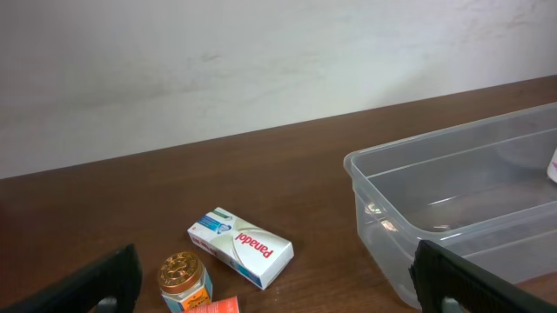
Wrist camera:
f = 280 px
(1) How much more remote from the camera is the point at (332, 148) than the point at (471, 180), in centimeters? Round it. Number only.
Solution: 16
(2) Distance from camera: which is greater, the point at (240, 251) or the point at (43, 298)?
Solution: point at (240, 251)
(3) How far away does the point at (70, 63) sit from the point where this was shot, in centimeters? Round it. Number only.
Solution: 52
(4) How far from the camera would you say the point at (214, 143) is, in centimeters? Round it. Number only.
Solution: 60
